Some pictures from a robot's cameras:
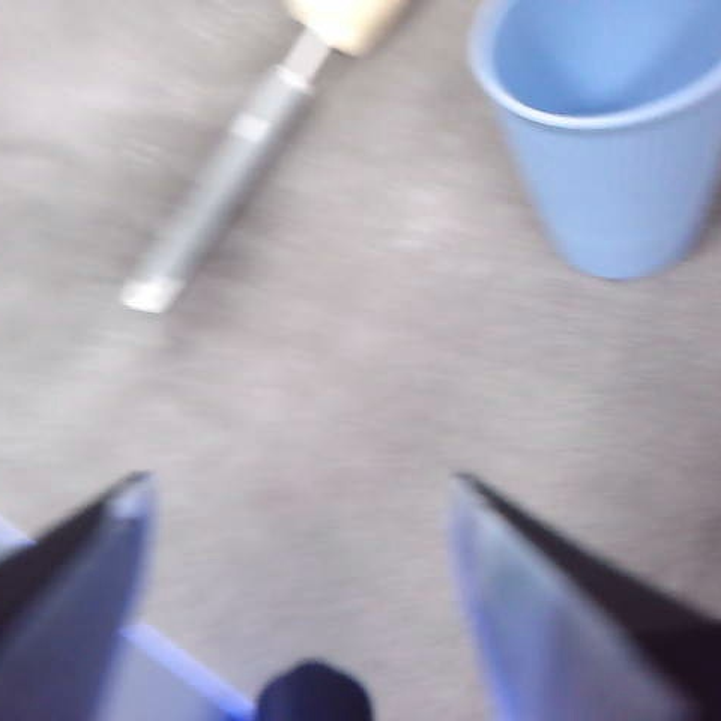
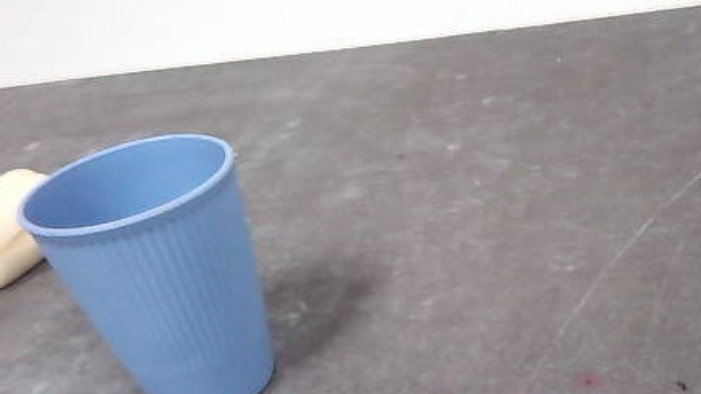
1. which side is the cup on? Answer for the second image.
left
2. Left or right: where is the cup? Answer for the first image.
right
